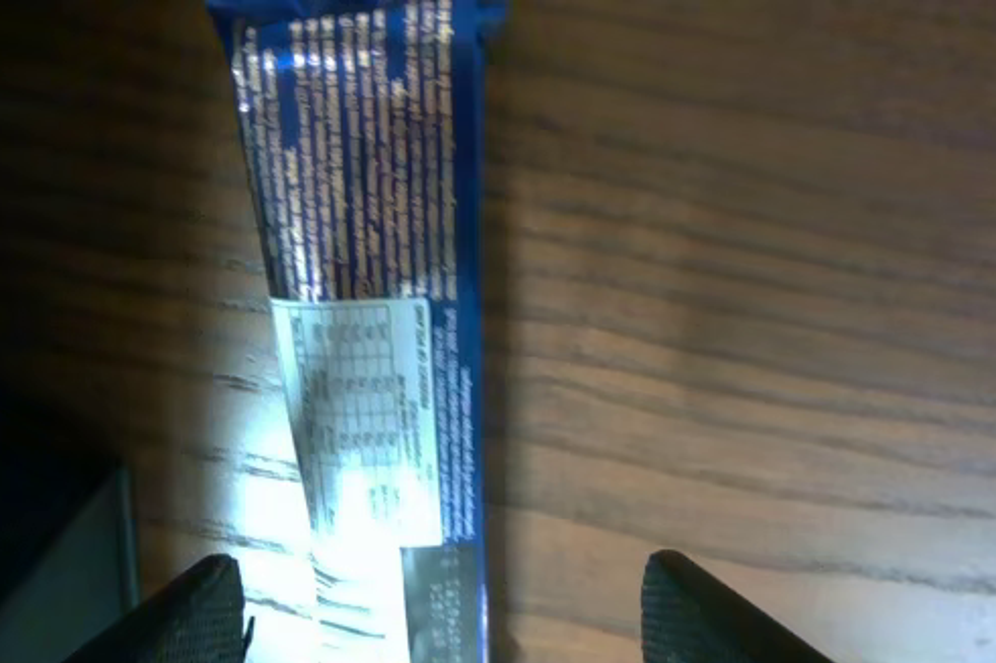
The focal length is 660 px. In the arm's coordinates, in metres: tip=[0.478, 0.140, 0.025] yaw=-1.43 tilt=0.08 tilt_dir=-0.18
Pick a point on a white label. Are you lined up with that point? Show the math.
White label: pixel (351, 343)
Spot straight below the gripper: (431, 552)
Offset right in the picture ~ -0.011 m
Offset up in the picture ~ 0.035 m
Picture right, in the arm's axes = (cos(yaw), sin(yaw)) = (cos(-1.43), sin(-1.43)) = (0.140, -0.990)
Picture up, in the arm's axes = (-sin(yaw), cos(yaw)) = (0.990, 0.140)
Move = offset right * picture right + offset up * picture up = -0.011 * (0.140, -0.990) + 0.035 * (0.990, 0.140) = (0.033, 0.016) m
Goal = tip + move = (0.478, 0.140) + (0.033, 0.016) = (0.511, 0.156) m
Distance to move = sqrt(0.033**2 + 0.016**2) = 0.037 m
Lined up (within 0.02 m)? 0.037 >= 0.02, so no
